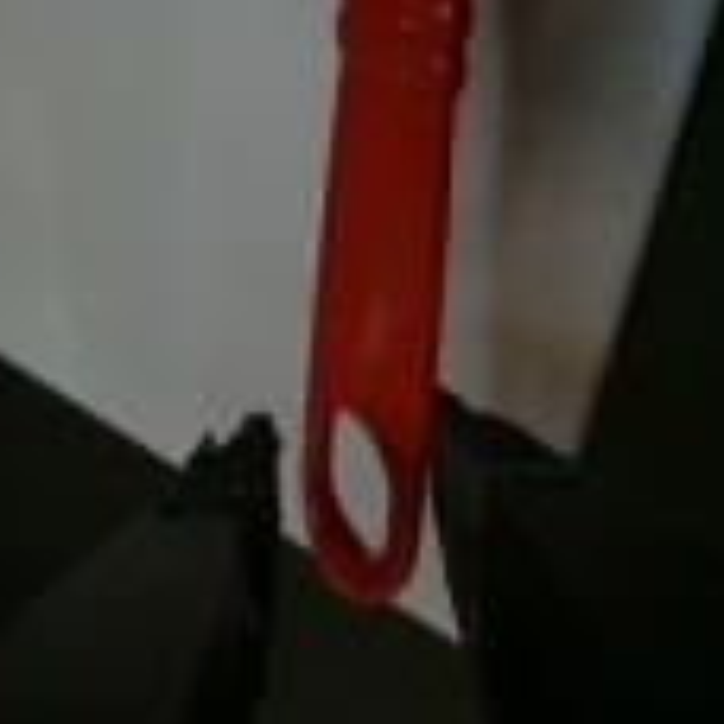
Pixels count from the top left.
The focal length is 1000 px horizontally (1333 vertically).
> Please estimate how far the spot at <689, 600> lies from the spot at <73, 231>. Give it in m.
~0.157 meters
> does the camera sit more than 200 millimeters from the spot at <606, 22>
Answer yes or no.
No
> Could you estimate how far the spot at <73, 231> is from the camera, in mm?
~210 millimeters
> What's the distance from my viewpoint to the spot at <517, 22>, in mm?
~146 millimeters
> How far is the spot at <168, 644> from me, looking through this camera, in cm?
~8.5 centimeters
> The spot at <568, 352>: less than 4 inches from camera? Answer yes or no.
No
